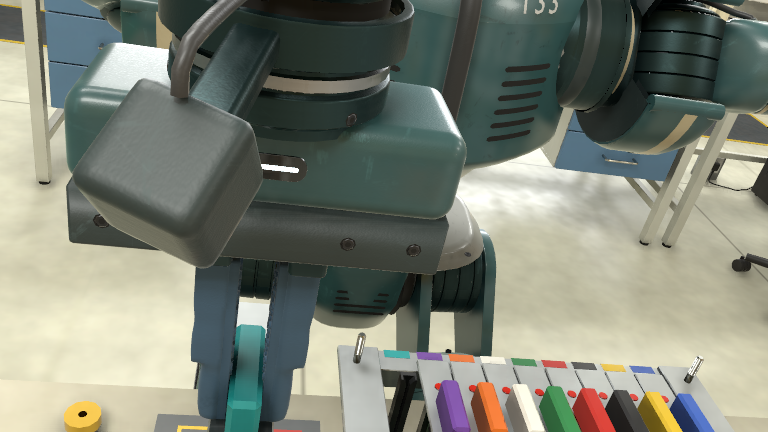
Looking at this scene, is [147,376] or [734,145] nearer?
[147,376]

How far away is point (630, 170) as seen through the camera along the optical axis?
2.49 m

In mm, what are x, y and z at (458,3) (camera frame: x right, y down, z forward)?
(54, -155, 498)

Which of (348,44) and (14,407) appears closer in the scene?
(348,44)

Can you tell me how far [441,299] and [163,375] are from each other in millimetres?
1031

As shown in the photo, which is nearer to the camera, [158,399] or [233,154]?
[233,154]

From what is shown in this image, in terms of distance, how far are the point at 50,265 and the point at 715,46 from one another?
72.36 inches

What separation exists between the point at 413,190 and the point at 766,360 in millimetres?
2373

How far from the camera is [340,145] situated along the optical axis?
189 millimetres

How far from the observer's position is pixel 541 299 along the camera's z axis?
7.345 ft

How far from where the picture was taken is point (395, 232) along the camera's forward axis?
20.8 cm

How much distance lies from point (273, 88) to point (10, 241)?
2.11m

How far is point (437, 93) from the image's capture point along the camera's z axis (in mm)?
225

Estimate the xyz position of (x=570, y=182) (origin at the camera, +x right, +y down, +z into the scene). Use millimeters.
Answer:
(839, -151, 3065)

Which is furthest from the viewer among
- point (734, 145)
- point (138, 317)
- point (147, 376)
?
point (734, 145)

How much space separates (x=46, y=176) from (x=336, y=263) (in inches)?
91.48

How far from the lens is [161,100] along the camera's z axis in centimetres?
11.9

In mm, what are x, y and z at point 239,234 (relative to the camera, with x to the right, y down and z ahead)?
(-43, 5, 202)

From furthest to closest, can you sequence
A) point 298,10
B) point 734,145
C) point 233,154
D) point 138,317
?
point 734,145 → point 138,317 → point 298,10 → point 233,154

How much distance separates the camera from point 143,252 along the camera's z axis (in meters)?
2.06

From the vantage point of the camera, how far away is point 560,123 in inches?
96.31

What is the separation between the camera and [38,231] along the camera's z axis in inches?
80.80

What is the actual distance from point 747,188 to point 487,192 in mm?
1496
